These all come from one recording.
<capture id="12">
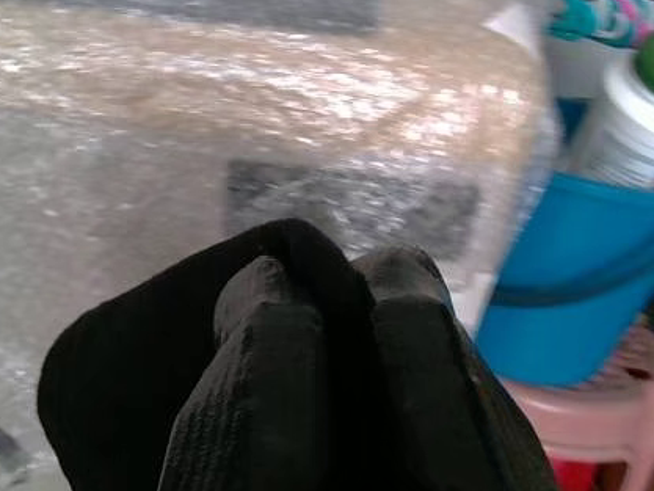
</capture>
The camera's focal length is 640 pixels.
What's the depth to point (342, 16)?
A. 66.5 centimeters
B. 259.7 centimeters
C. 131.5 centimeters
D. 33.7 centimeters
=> D. 33.7 centimeters
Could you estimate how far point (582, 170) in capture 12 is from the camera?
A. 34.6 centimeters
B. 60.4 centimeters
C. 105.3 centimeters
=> B. 60.4 centimeters
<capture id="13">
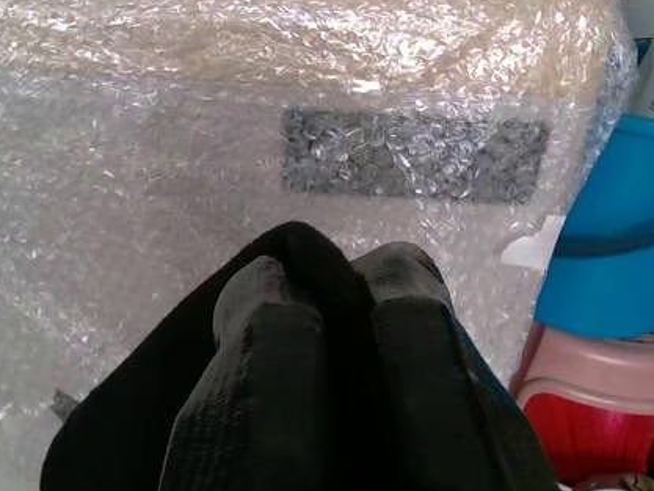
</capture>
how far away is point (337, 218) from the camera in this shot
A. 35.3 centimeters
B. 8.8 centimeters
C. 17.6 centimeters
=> A. 35.3 centimeters
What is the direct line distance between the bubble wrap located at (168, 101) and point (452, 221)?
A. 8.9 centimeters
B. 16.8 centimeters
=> B. 16.8 centimeters
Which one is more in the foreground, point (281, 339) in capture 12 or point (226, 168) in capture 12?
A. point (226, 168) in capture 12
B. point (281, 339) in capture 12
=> B. point (281, 339) in capture 12
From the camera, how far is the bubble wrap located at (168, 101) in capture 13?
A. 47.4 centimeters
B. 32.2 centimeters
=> B. 32.2 centimeters
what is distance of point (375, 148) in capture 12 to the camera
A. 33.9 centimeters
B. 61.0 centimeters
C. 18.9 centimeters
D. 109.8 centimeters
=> A. 33.9 centimeters
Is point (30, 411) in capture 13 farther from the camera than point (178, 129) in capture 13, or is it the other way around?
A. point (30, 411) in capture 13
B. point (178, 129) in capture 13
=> A. point (30, 411) in capture 13
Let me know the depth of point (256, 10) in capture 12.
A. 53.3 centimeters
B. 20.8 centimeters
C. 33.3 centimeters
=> C. 33.3 centimeters
